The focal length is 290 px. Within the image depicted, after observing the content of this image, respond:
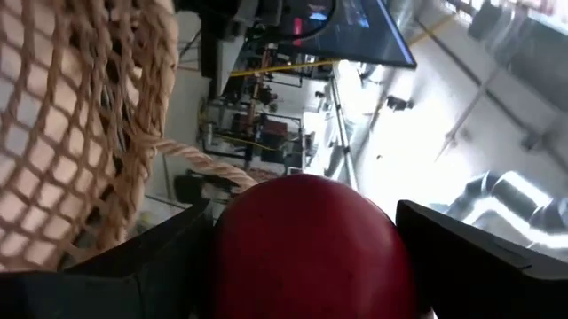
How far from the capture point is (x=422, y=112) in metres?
3.537

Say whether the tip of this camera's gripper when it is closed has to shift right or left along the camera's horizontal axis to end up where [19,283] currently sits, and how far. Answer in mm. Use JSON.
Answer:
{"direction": "left", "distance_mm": 43}

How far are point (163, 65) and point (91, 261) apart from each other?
0.160 metres

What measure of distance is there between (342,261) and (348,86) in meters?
5.282

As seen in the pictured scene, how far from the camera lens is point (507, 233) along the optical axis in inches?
72.02

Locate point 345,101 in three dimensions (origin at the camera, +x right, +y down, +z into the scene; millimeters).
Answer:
(1105, -1041, 5009)

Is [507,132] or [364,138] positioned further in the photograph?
[364,138]

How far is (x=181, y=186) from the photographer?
12.489ft

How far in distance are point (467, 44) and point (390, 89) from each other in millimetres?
1448

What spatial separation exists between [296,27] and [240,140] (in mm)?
3935

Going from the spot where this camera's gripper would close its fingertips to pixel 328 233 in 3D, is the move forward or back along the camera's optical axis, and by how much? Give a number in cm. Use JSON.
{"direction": "back", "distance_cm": 3.0}

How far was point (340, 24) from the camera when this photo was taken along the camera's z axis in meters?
0.863

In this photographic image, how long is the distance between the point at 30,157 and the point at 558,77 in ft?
7.762

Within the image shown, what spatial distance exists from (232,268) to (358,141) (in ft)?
16.084

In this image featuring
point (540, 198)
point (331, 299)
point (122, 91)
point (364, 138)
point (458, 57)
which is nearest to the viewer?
point (331, 299)

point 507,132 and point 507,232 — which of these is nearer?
point 507,232

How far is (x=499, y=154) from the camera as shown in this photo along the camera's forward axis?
94.62 inches

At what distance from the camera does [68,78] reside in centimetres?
23.9

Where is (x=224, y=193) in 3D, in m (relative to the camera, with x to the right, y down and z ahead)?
(-0.868, 0.493, 4.363)

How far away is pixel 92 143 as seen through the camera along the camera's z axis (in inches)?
9.70

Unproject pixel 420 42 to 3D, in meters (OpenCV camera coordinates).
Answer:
(1.815, -1.556, 3.752)

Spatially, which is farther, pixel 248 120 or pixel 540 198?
pixel 248 120

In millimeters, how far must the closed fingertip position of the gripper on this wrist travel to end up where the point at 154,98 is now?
155

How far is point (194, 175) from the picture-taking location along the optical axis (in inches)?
154.49

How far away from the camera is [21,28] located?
0.729ft

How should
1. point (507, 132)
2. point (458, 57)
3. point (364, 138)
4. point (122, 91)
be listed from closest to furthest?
point (122, 91) < point (507, 132) < point (458, 57) < point (364, 138)

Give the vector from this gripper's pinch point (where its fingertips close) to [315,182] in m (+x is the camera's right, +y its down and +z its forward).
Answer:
(0.000, -0.012, -0.016)
